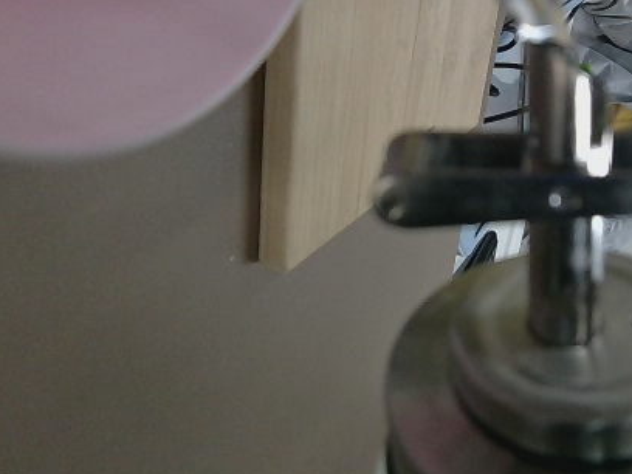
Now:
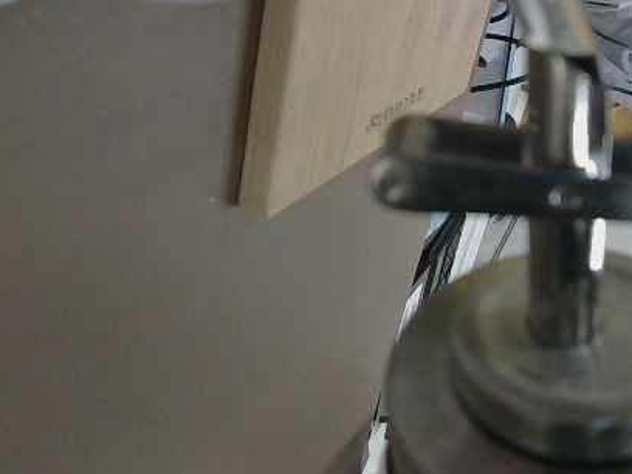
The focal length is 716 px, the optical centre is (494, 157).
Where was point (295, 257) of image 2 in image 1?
[320, 304]
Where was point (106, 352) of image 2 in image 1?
[140, 416]
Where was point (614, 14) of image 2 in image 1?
[629, 26]
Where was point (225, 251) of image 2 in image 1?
[249, 307]
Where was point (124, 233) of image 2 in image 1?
[148, 301]
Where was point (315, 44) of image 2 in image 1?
[317, 102]
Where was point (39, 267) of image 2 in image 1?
[68, 343]
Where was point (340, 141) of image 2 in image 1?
[352, 190]
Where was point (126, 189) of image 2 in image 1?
[146, 260]
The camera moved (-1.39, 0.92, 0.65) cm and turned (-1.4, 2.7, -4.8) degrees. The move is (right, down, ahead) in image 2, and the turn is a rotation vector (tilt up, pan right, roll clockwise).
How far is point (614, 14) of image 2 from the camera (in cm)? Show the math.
Match in image 1: (629, 26)
Lens distortion: small
Without the rotation = (629, 26) rotated by (1.4, -2.7, 4.8) degrees = (606, 19)
Parallax in x = 606 − 614 = -8 px, too small to triangulate
Depth ≈ 154.4 cm
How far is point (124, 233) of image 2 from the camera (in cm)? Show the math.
Match in image 1: (148, 301)
Lens distortion: small
Without the rotation = (148, 301) rotated by (1.4, -2.7, 4.8) degrees = (97, 255)
Parallax in x = 97 − 124 = -27 px
Pixels from centre = 97 − 494 = -397 px
Depth = (focal length × move right − pixels from centre × move ahead) ÷ parallax = (716 × (-1.39) − (-397) × 0.65) ÷ (-27) = (-995.24 − (-258.05)) ÷ (-27) = -737.19 ÷ (-27) = 27.3 cm
